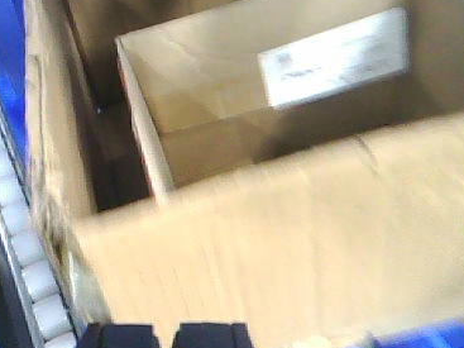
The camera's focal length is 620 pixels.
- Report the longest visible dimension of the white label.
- approx. 98 mm
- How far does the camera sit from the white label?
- approx. 429 mm
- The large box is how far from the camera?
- approx. 272 mm
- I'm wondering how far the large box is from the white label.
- approx. 192 mm
